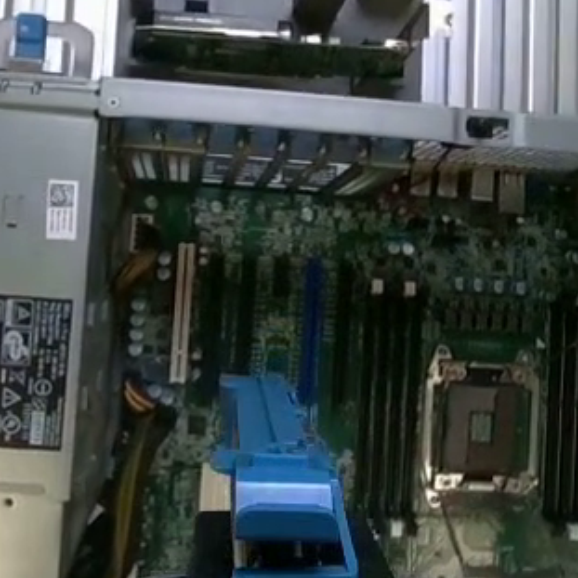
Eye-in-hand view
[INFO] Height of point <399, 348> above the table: 22 millimetres.
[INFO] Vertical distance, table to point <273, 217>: 21 millimetres.
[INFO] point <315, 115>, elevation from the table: 172 millimetres.
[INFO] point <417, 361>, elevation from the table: 23 millimetres.
